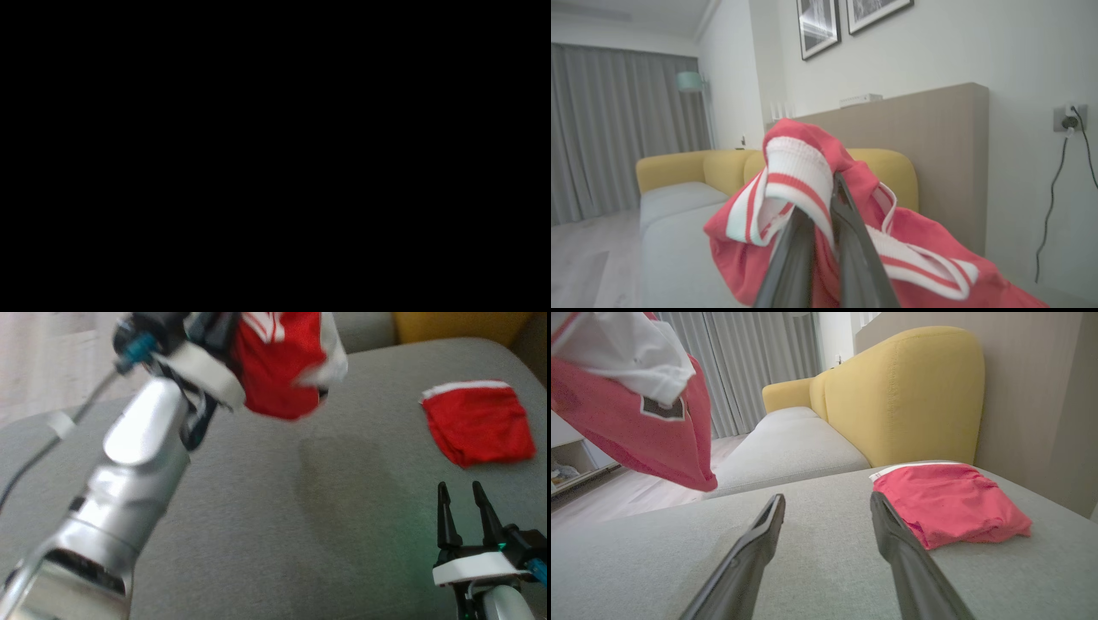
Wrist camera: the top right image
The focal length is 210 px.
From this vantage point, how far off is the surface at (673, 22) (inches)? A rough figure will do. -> The camera is 105 in from the surface at (673, 22).
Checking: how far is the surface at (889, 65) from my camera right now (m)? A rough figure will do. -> The surface at (889, 65) sits about 1.19 m away.
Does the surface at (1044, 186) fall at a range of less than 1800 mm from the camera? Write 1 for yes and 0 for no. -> 1
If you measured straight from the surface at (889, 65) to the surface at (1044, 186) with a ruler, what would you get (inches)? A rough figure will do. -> Best guess: 36 in.
